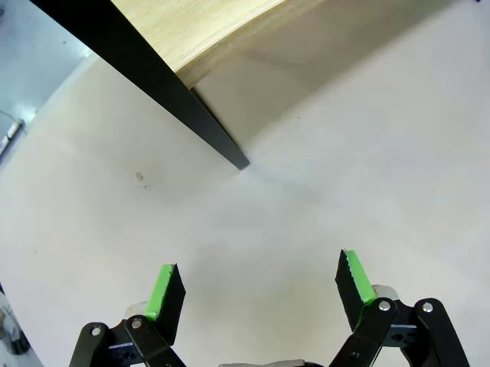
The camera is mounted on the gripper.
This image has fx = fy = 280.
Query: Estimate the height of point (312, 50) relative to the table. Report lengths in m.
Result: Its height is 0.000 meters.
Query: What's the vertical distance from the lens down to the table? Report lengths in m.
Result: It's 0.240 meters up.
